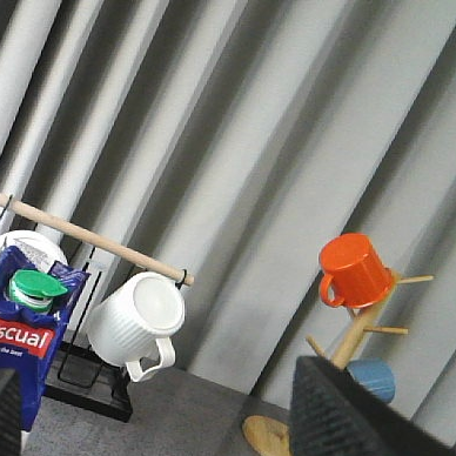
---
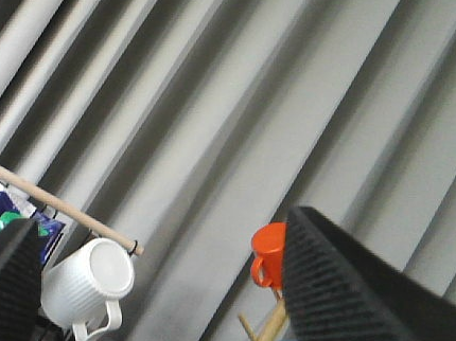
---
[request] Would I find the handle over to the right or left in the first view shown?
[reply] left
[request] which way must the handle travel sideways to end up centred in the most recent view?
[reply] right
